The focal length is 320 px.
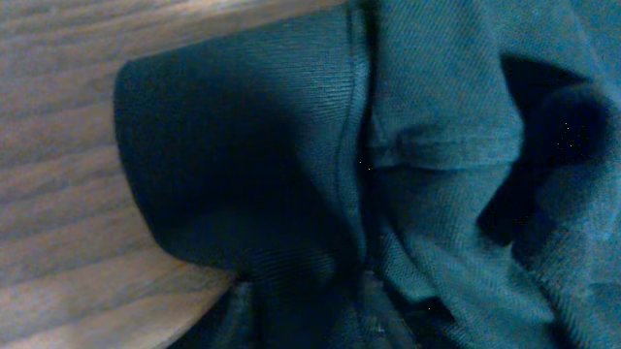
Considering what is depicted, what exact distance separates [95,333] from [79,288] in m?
0.01

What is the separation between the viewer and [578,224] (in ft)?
0.22

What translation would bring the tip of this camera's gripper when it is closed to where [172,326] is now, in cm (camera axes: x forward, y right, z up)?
(0.5, -4.4, -1.5)

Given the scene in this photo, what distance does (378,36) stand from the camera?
0.08m

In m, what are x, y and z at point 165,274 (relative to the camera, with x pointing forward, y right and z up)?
(0.100, -0.047, -0.032)

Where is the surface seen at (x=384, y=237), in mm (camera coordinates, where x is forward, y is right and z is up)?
(88, 20, -17)

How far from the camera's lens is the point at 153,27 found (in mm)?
97

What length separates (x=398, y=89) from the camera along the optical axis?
0.08 meters

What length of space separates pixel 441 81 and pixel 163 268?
9.7 centimetres

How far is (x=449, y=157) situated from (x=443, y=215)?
0.046 feet

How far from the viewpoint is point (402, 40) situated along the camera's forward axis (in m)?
0.07

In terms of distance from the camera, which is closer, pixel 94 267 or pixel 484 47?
pixel 484 47

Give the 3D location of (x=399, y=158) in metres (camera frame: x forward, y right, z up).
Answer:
(0.080, 0.022, 0.004)

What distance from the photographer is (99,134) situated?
0.310 ft

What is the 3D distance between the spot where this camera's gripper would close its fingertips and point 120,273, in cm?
5.9

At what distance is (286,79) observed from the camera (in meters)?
0.08

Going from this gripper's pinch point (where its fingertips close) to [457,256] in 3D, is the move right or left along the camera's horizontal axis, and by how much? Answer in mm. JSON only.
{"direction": "right", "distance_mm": 37}

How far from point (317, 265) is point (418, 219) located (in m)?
0.03

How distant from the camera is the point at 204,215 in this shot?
87mm

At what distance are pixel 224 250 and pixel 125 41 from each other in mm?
71

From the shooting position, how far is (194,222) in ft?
0.29

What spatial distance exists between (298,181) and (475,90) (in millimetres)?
49
